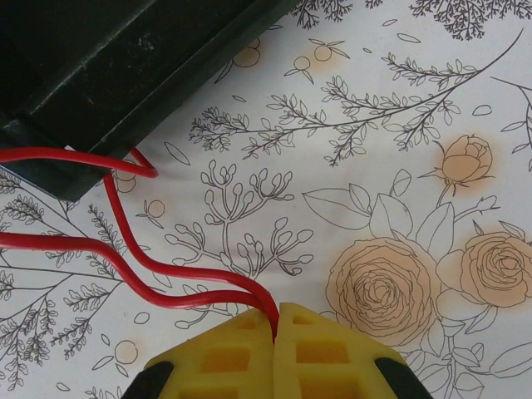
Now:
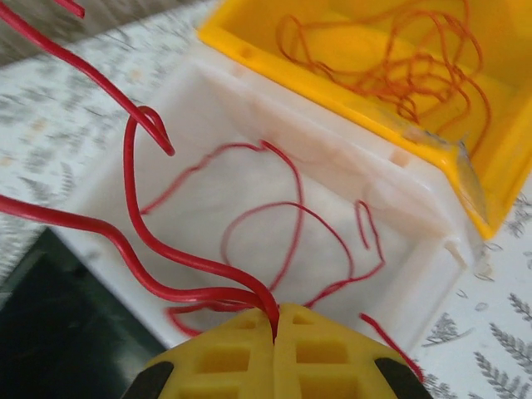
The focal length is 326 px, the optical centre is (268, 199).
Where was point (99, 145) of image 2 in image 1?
out of view
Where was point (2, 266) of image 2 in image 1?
out of view
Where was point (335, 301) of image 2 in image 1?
out of view
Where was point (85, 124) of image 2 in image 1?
out of view
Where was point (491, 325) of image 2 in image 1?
out of view
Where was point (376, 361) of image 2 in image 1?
on the gripper
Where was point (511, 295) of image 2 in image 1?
out of view
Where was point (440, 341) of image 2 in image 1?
out of view
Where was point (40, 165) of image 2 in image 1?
out of view
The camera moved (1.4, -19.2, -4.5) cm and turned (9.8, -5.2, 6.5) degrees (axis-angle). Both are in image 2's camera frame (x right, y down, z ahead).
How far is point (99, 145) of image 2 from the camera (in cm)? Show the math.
Same point in image 1: out of view, so can't triangulate
Estimated depth ≈ 26.5 cm
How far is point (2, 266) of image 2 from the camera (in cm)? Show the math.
Same point in image 1: out of view, so can't triangulate
Estimated depth ≈ 25.2 cm
